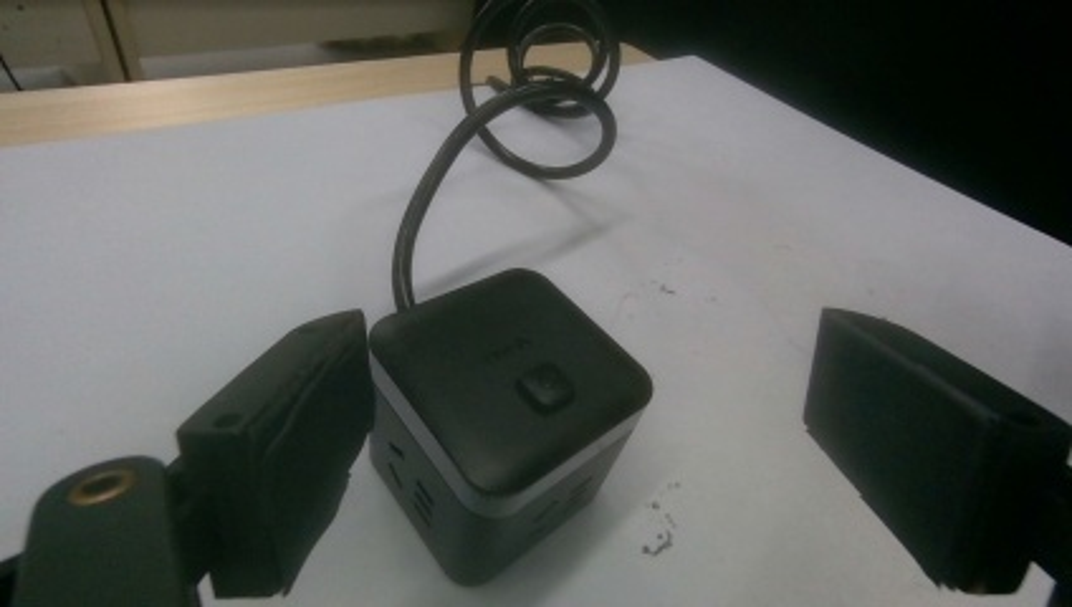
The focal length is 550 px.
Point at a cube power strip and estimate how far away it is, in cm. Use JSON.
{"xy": [506, 423], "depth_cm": 12.8}
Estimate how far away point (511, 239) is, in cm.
27.4
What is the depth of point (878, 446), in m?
0.08
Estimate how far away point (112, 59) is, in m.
1.14
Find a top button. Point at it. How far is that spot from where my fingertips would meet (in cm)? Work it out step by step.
Where the fingertips would meet: pixel (583, 340), depth ≈ 11.4 cm
Top button: pixel (544, 390), depth ≈ 13.5 cm
Forward = object depth - fingertip depth = 13.5 - 11.4 = 2.1 cm
Right of the fingertips ≈ -0.8 cm
Down from the fingertips ≈ 1.4 cm
Straight-line distance = √(forward² + right² + down²) = √(2.1² + (-0.8)² + 1.4²) = 2.6 cm
